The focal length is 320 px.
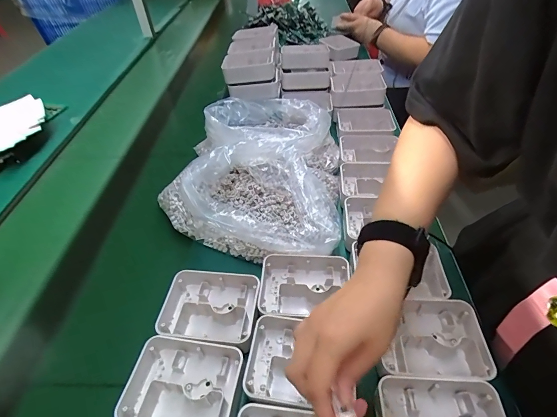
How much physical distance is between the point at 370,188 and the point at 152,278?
1.407 ft

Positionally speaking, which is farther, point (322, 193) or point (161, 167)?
point (161, 167)

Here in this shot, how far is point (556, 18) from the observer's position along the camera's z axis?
19.4cm

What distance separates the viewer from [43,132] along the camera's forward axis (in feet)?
2.573

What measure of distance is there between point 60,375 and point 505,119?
0.586 meters

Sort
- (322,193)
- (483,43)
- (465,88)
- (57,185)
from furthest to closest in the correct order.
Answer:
1. (57,185)
2. (322,193)
3. (465,88)
4. (483,43)

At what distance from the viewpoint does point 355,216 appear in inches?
22.82

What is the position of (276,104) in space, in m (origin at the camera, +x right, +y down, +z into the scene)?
(-0.005, -0.251, 0.773)

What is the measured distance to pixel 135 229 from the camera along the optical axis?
618mm

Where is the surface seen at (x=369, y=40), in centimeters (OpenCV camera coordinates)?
(29.4, -54.5, 103.9)

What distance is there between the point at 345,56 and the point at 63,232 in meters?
0.903

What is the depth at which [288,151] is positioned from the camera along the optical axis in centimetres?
58.8

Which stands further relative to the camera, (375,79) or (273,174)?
(375,79)

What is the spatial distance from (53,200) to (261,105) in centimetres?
51.1

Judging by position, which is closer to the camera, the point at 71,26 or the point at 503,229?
the point at 503,229

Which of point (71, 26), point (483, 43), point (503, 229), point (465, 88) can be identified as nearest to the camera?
point (483, 43)

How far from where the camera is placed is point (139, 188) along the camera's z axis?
0.691 metres

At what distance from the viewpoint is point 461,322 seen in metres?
0.435

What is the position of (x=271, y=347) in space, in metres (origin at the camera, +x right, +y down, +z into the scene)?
(-0.009, 0.185, 0.425)

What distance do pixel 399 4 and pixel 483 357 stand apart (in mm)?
1053

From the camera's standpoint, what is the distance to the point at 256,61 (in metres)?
0.764

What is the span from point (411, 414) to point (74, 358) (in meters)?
0.449

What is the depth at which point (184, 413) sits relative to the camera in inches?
14.82
